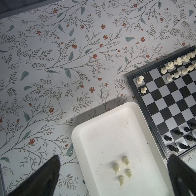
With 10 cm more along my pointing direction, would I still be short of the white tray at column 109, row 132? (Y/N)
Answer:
Y
